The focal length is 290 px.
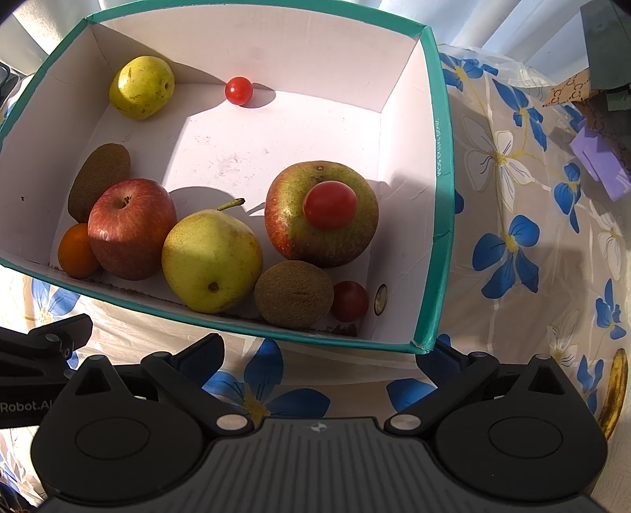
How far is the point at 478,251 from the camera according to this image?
232 mm

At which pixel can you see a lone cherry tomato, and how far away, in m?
(239, 91), 0.210 m

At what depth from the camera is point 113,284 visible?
0.615ft

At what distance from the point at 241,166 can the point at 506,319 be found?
0.864 ft

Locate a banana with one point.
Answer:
(615, 391)

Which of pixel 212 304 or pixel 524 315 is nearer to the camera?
pixel 212 304

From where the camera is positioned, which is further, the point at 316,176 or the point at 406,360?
the point at 406,360

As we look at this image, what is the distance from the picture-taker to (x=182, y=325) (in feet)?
0.631

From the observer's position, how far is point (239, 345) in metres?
0.196

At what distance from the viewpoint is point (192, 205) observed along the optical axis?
208mm

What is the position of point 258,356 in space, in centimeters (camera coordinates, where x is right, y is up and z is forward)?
(-4.2, -6.3, 19.6)

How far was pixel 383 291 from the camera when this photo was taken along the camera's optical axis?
0.569 ft

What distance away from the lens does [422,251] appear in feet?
0.429

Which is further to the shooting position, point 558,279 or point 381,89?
point 558,279

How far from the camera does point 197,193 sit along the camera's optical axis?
210mm

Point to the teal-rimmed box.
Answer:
[432,197]

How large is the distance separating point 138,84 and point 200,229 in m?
0.149

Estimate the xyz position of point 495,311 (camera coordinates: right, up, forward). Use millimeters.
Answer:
(156, -40, 224)

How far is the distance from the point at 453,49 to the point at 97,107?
0.423m

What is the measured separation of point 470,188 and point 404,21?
16.2 centimetres
